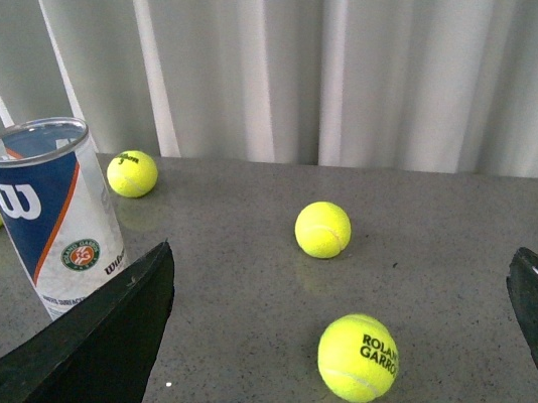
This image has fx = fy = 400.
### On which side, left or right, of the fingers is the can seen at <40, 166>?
left

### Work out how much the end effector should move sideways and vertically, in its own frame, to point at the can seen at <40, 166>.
Left: 0.185 m, down: 0.065 m

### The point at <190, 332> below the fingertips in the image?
Yes

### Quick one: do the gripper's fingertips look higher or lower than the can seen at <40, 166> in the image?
Lower

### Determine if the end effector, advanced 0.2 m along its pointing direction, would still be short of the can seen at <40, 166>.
No

